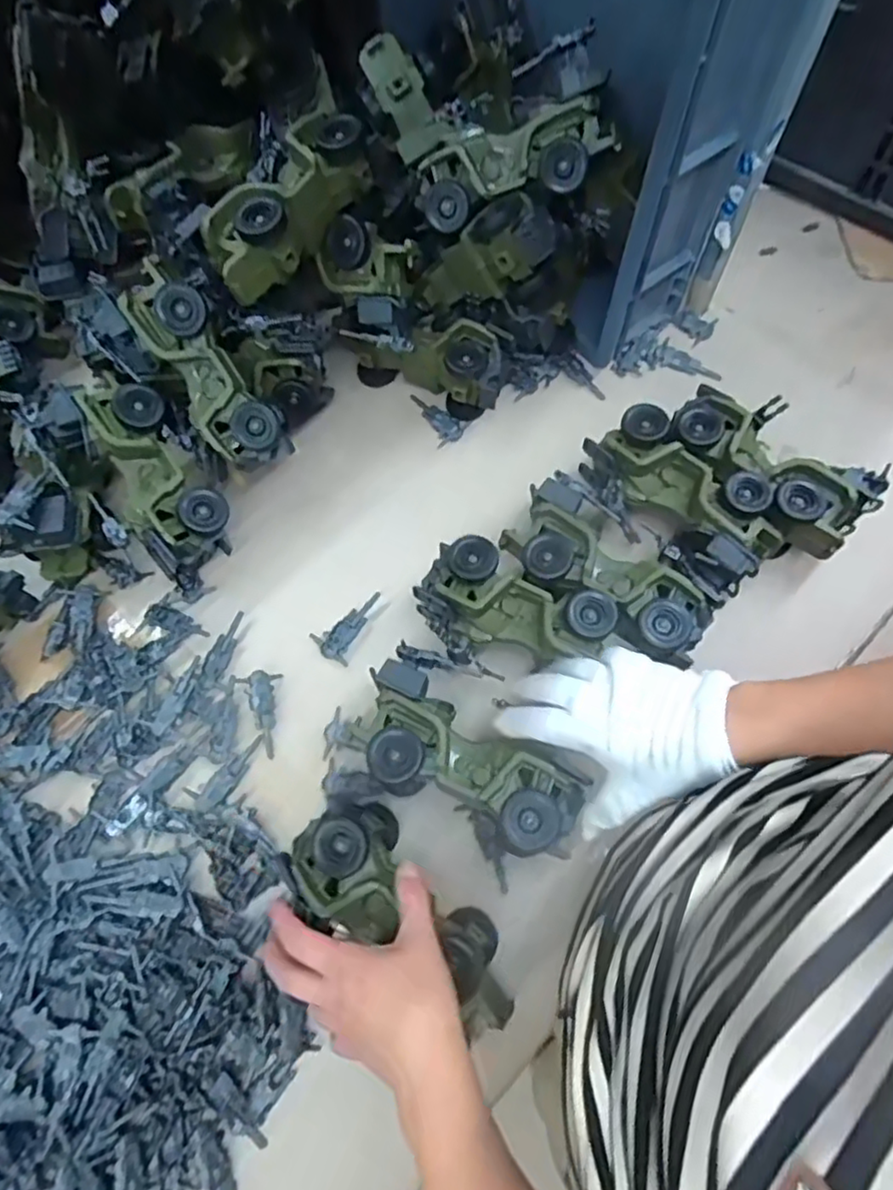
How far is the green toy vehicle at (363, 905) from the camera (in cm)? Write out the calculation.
Edge pixels: (308, 823), (499, 1029)
Actual span ≈ 21.2 cm
Span in pixels = √((499 - 308)² + (1029 - 823)²) = 281 px
Focal length ≈ 650 px
Depth = focal length · actual span / span in pixels = 650 · 21.2 / 281 = 49.0 cm
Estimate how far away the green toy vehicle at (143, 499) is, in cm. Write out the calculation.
Edge pixels: (76, 390), (204, 564)
Actual span ≈ 20.3 cm
Span in pixels = √((204 - 76)² + (564 - 390)²) = 216 px
Depth = focal length · actual span / span in pixels = 650 · 20.3 / 216 = 61.1 cm
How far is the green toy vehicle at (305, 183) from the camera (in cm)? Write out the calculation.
Edge pixels: (318, 56), (245, 306)
Actual span ≈ 23.0 cm
Span in pixels = √((318 - 245)² + (306 - 56)²) = 260 px
Depth = focal length · actual span / span in pixels = 650 · 23.0 / 260 = 57.5 cm
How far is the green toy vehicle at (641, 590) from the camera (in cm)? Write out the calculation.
Edge pixels: (500, 538), (713, 620)
Actual span ≈ 21.1 cm
Span in pixels = √((713 - 500)² + (620 - 538)²) = 228 px
Depth = focal length · actual span / span in pixels = 650 · 21.1 / 228 = 60.2 cm
